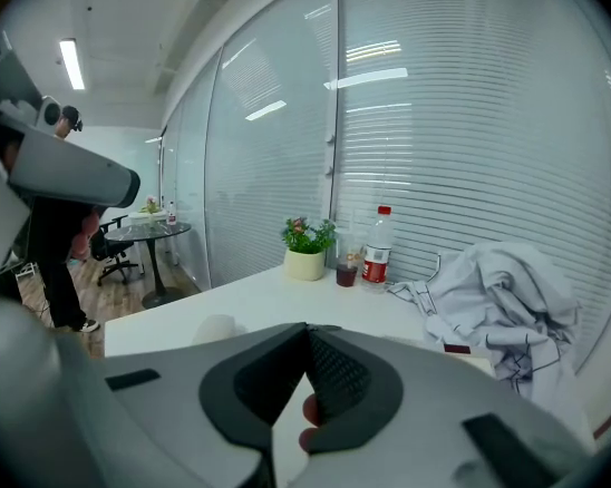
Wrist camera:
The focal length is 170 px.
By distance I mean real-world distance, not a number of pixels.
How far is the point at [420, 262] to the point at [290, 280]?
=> ~0.371 m
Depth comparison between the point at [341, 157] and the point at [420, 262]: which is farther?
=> the point at [341, 157]
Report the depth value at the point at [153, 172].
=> ~2.710 m
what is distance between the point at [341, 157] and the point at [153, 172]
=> ~4.258 m
